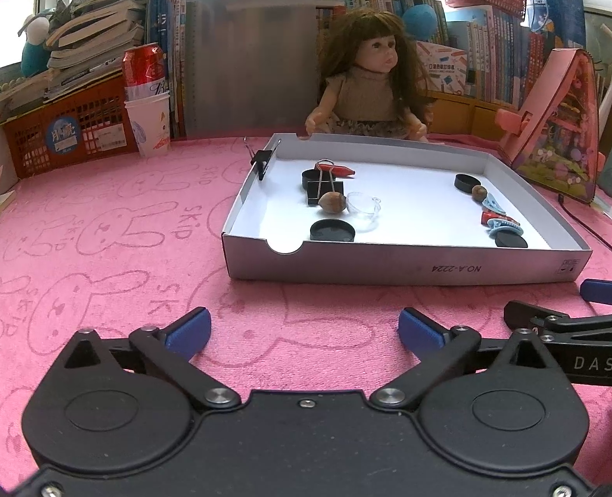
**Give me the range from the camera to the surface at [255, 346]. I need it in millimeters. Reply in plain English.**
About 147 millimetres.

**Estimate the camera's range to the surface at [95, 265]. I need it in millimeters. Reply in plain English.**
Somewhere near 192 millimetres.

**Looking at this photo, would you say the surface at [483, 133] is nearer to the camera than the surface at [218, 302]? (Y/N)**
N

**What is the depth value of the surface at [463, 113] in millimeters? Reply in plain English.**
470 millimetres.

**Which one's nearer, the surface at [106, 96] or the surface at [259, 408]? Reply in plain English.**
Going with the surface at [259, 408].

